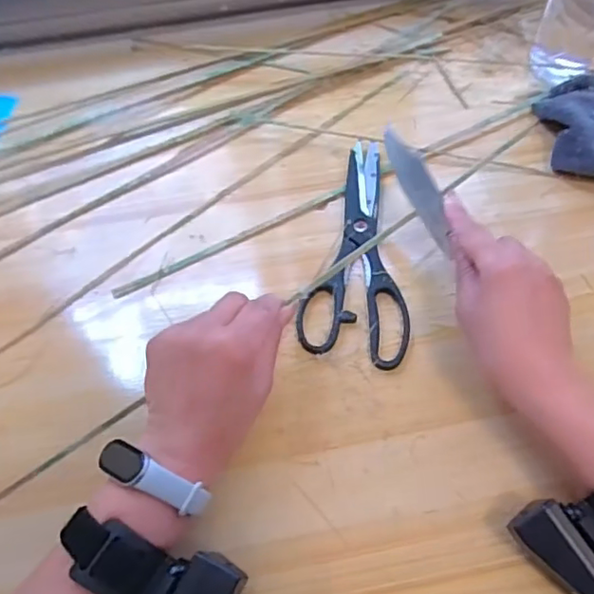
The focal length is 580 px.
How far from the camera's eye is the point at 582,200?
1.591ft

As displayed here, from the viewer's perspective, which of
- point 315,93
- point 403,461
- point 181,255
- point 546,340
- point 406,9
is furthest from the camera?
point 406,9

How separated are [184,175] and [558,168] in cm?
31.7

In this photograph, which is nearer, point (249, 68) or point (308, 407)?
point (308, 407)

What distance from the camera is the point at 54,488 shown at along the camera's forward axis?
1.356 ft

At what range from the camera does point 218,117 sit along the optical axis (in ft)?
1.794

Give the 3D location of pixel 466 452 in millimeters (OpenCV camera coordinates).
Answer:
(117, 107, 383)

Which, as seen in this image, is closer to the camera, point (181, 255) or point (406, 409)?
point (406, 409)

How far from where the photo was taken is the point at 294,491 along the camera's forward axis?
38.5cm

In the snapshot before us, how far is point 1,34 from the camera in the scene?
60.1 cm

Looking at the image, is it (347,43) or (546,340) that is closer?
(546,340)

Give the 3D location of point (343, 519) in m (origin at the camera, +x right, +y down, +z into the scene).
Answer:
(0.031, 0.149, 0.373)

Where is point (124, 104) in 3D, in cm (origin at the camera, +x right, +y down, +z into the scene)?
(-15.3, -16.9, 56.7)

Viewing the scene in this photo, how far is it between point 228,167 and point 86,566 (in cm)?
33.8

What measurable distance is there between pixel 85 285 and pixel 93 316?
3.5 centimetres

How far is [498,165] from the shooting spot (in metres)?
0.506

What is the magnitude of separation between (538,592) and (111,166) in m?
0.469

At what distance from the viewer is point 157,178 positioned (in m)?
0.524

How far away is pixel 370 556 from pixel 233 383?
14.4cm

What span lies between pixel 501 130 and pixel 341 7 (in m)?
0.224

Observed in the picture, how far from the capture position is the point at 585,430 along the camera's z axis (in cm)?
31.9

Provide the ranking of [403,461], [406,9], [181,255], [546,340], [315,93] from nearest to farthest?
[546,340] → [403,461] → [181,255] → [315,93] → [406,9]

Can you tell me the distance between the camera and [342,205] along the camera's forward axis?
19.46 inches
